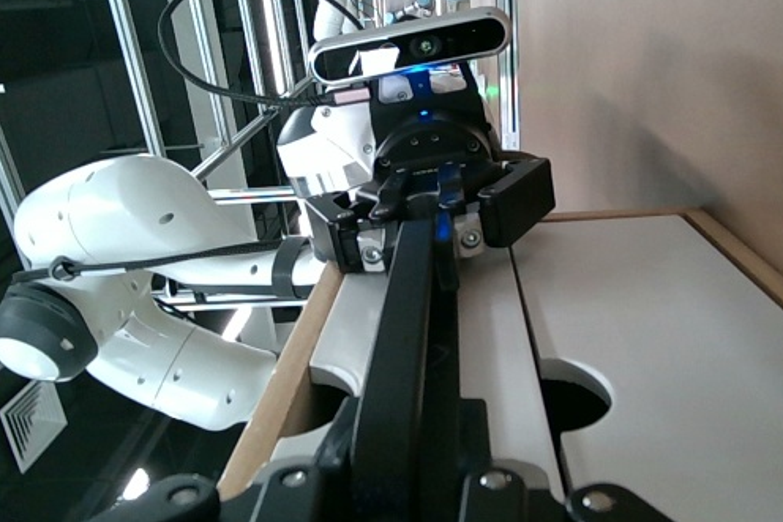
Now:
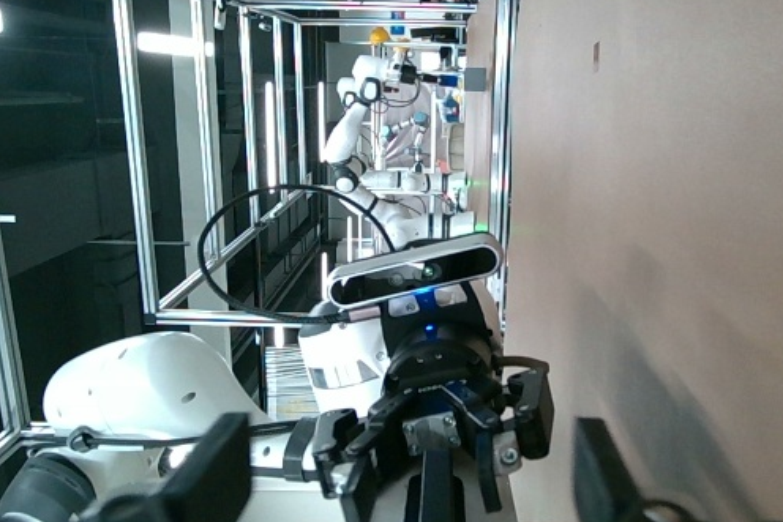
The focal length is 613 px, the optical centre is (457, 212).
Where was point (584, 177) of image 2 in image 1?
out of view
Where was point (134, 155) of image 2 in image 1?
[125, 35]
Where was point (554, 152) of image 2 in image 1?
out of view
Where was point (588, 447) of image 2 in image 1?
on the gripper
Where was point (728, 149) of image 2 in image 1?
out of view
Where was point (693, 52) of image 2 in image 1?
out of view
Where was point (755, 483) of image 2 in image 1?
out of view
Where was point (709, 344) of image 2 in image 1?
out of view
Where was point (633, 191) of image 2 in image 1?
out of view
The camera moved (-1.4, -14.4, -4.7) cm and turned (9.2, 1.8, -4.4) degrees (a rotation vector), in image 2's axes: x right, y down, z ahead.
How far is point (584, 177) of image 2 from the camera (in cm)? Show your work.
Match in image 1: out of view, so can't triangulate
Depth by eye ≈ 66.3 cm
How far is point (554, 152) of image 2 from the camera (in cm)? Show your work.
Match in image 1: out of view, so can't triangulate
Depth by eye ≈ 83.4 cm
